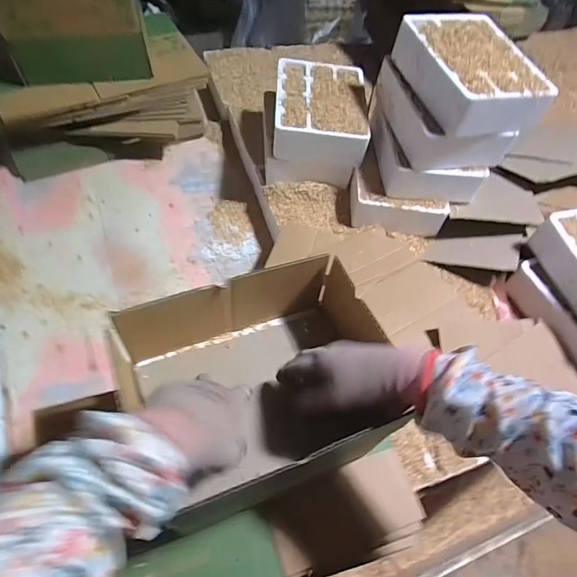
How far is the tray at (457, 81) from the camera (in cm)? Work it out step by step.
Edges: (405, 81), (552, 82)
True size ≈ 26.3 cm
Apparent size = √((552 - 405)² + (82 - 81)²) = 147 px
Focal length ≈ 410 px
Distance = focal length · true size / apparent size = 410 · 26.3 / 147 = 73.4 cm
